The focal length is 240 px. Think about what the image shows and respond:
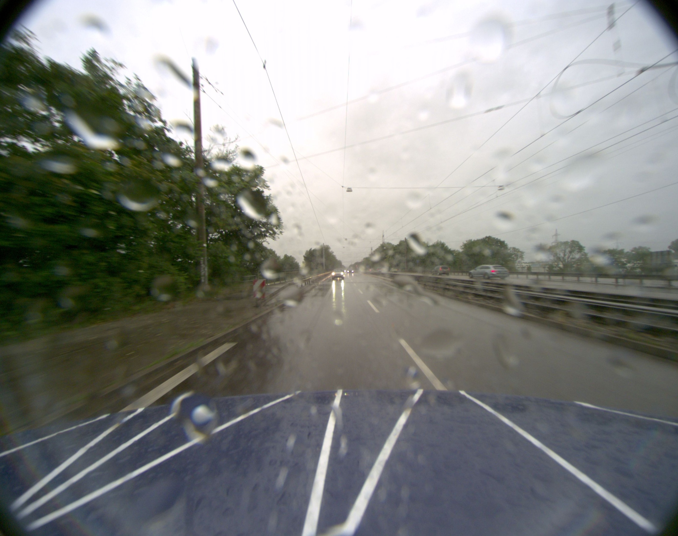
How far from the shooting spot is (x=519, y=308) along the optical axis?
8.75 meters

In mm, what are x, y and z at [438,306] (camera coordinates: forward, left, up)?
(9812, -4049, -1493)

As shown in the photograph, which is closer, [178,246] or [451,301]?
[451,301]

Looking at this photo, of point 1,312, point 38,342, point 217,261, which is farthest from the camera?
point 217,261

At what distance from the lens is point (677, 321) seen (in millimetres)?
6258

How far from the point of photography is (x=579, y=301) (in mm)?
10211

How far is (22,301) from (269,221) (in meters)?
14.4

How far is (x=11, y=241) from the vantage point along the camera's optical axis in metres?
4.86

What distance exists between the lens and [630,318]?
6.42 m

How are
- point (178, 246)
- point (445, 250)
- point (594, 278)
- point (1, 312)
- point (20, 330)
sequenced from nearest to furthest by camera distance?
point (1, 312), point (20, 330), point (178, 246), point (594, 278), point (445, 250)

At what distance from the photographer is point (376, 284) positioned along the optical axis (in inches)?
913

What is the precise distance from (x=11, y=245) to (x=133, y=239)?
8.89ft

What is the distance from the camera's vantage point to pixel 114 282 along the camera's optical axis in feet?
25.9

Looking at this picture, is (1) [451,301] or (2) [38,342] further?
(1) [451,301]

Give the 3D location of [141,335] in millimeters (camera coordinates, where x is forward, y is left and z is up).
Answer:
(6060, 5059, -1639)

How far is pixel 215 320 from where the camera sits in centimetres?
759

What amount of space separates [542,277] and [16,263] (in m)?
31.8

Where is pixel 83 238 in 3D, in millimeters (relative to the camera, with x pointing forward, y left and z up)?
(6034, 6506, 810)

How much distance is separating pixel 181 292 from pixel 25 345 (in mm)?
5170

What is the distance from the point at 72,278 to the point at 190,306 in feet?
15.4

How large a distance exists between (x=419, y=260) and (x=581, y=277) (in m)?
51.4

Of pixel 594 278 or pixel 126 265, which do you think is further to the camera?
pixel 594 278

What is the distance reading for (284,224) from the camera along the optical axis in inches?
776
